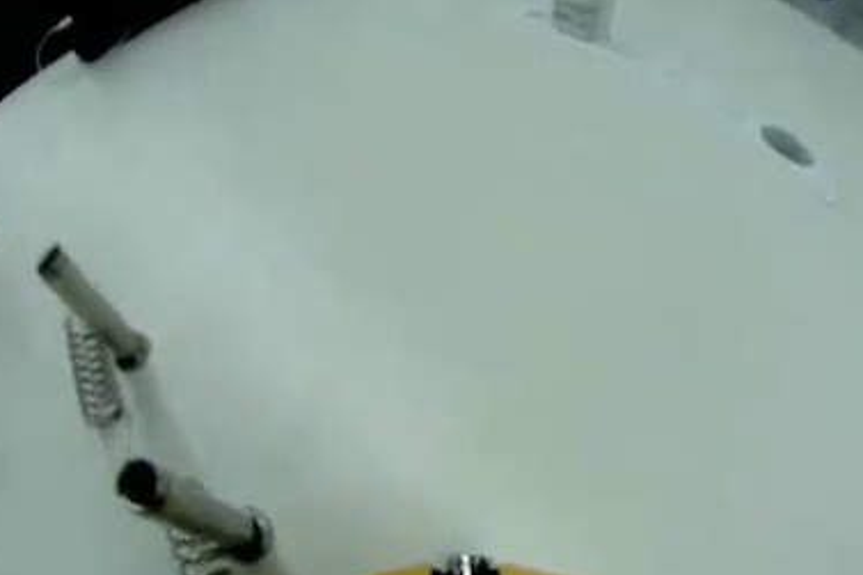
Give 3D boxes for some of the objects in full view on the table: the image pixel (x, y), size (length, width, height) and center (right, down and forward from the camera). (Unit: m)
- metal cylinder: [181, 502], [0.013, 0.012, 0.058], [-0.054, 0.054, 0.096] m

